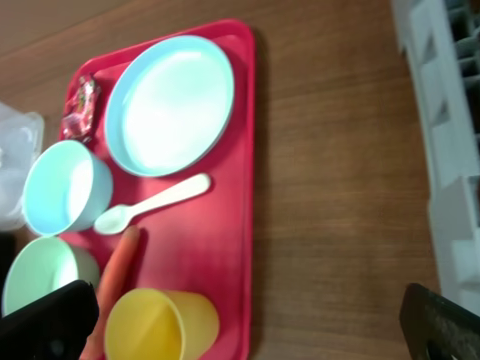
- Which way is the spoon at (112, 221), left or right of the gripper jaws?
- From the hand's current position, the spoon at (112, 221) is to the left.
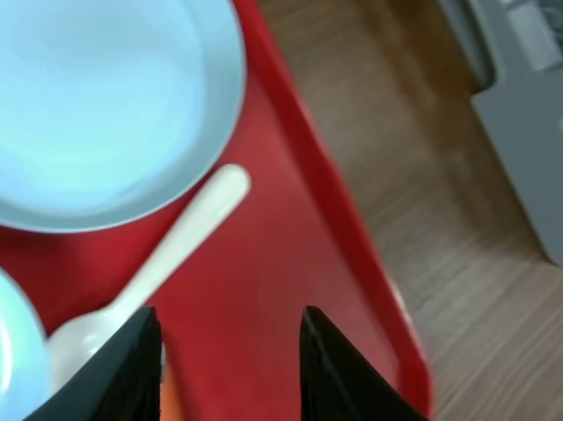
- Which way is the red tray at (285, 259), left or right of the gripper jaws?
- From the hand's current position, the red tray at (285, 259) is to the right.
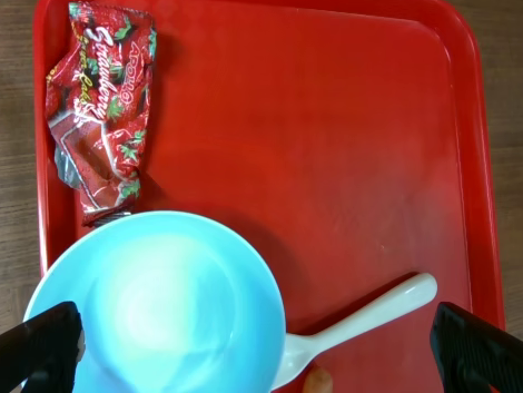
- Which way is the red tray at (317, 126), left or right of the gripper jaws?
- From the hand's current position, the red tray at (317, 126) is to the right.
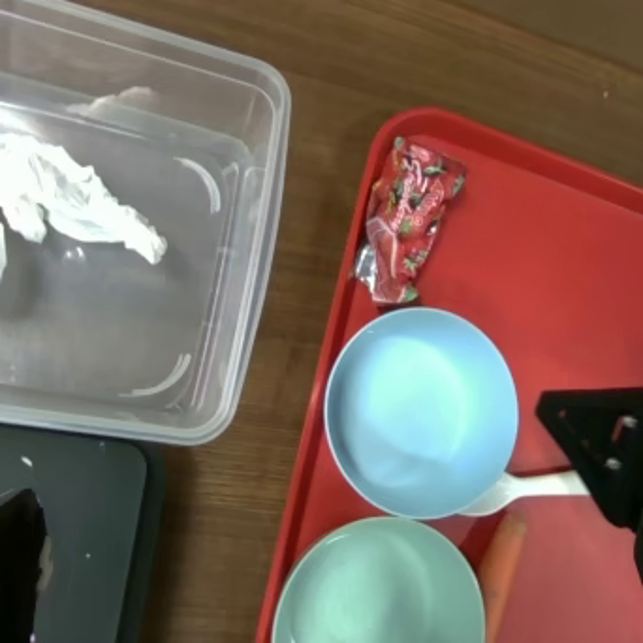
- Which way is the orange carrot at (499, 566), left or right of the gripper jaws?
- From the hand's current position, the orange carrot at (499, 566) is to the right.
